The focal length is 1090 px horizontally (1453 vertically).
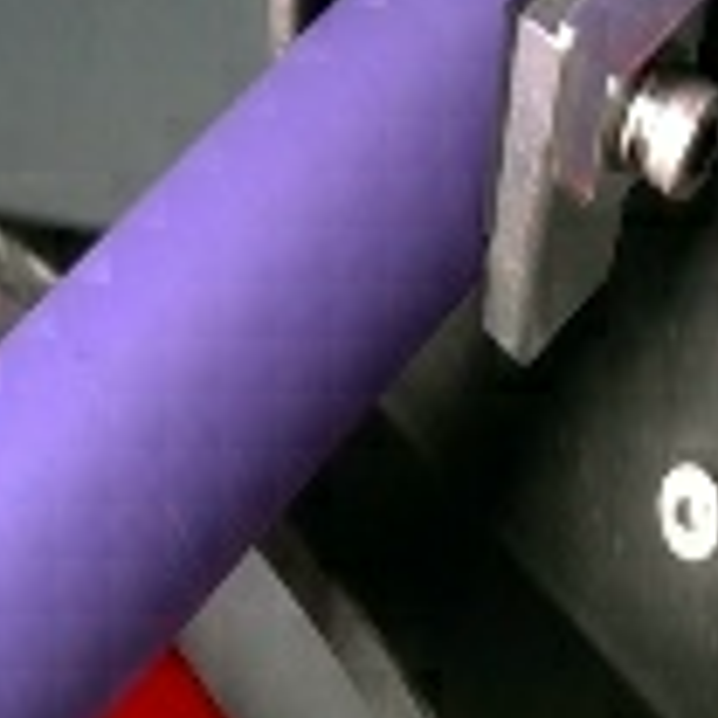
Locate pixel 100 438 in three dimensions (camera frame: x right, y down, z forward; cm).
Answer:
(-2.9, 0.7, 12.2)

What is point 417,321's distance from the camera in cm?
14.4

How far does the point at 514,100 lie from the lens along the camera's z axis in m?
0.13

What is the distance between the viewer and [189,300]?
12.9 cm

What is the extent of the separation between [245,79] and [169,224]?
0.338 feet

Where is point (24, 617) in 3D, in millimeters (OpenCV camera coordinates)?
(-36, 21, 117)

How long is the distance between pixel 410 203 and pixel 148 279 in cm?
3.4

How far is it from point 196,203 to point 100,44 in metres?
0.13

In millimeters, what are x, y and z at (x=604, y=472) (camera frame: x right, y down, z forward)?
(41, 14, 178)

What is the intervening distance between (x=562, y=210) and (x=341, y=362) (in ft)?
0.10

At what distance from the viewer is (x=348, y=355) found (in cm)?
13.7

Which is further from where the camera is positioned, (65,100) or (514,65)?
(65,100)

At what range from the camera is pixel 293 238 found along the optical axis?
5.25 inches

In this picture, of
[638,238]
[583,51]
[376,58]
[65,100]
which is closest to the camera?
[583,51]

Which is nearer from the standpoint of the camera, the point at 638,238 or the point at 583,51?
the point at 583,51

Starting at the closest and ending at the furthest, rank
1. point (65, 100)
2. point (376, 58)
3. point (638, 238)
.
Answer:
point (376, 58), point (638, 238), point (65, 100)

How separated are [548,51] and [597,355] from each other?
0.07m

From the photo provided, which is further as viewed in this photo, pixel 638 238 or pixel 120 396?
pixel 638 238

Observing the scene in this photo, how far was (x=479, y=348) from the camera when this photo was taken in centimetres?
19.1

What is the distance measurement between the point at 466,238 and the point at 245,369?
1.36 inches

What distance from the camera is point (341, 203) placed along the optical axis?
136 mm

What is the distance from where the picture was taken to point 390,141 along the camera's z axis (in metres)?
0.14

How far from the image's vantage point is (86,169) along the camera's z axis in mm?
257
